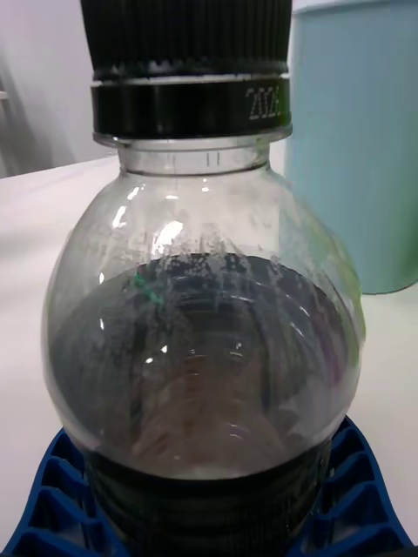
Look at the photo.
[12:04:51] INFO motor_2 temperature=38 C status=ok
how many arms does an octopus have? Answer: an octopus has eight arms.
the depth at the spot seen at x=366, y=140? Round it. Don't use digits. Answer: ten inches
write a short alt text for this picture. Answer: close-up of a clear plastic bottle with a black cap, between blue gripper fingers over a white surface.
Compute the depth of the spot at pixel x=401, y=459 in camera coordinates. Round it. Don't use digits. Answer: seven inches
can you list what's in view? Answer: a clear bottle with a black cap and dark contents, blue ridged gripper fingers, and a pale blue-green object on a white surface.
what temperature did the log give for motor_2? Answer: the log gives motor_2's temperature as 38 c.
Which has the lower depth value, the spot at pixel x=339, y=25 or the spot at pixel x=28, y=22? Answer: the spot at pixel x=339, y=25
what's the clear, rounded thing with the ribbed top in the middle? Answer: a plastic bottle
